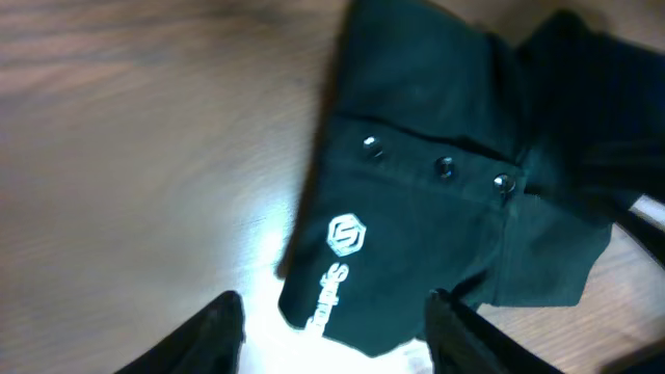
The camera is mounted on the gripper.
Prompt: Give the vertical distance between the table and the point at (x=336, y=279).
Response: 45 millimetres.

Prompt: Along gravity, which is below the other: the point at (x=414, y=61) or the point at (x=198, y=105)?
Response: The point at (x=198, y=105).

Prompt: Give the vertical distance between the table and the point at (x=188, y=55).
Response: 0 millimetres.

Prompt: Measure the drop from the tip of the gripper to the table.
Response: 145 millimetres.

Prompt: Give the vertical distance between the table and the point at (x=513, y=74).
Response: 31 millimetres.

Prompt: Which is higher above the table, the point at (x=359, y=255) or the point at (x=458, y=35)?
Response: The point at (x=359, y=255).

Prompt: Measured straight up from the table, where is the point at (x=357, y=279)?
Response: 45 millimetres.

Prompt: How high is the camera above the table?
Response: 230 millimetres.

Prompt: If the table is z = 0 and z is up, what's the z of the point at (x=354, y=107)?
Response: 28 millimetres.

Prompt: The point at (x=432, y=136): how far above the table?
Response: 34 millimetres.

